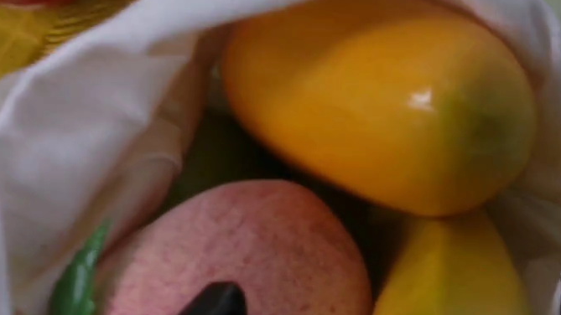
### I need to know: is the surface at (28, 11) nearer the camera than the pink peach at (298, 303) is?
No.

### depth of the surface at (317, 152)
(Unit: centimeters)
About 19.6 centimeters from the camera.

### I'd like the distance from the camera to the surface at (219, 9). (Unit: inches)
7.2 inches or so.

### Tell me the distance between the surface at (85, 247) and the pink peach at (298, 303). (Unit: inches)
approx 2.1 inches

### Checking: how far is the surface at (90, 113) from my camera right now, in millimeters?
Close to 188 millimeters.

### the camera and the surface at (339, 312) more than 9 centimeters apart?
Yes.

